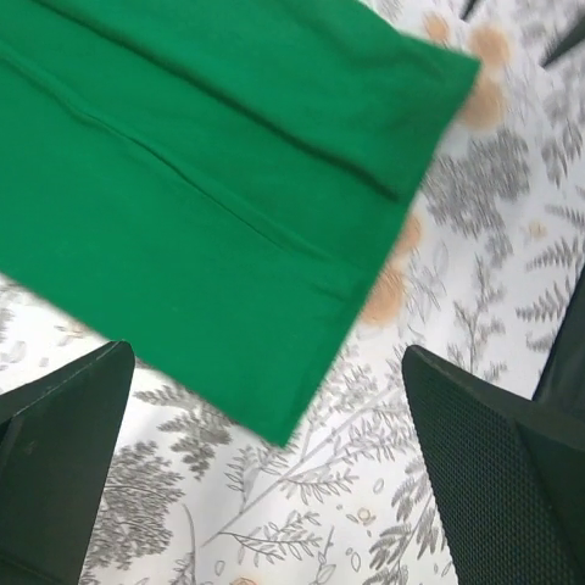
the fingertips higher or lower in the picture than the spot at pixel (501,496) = higher
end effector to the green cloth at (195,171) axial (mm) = 140
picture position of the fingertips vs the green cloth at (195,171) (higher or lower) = lower
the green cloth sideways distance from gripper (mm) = left: 40
